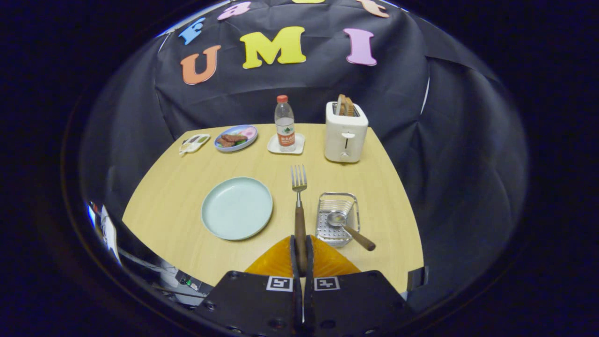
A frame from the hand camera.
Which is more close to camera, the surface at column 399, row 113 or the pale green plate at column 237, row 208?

The pale green plate at column 237, row 208.

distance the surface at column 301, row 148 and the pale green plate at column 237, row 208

13 inches.

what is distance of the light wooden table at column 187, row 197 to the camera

15 inches.

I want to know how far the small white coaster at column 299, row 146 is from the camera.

22 inches.

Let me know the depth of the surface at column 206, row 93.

26 inches.

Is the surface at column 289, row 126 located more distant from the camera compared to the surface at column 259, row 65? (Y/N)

N.

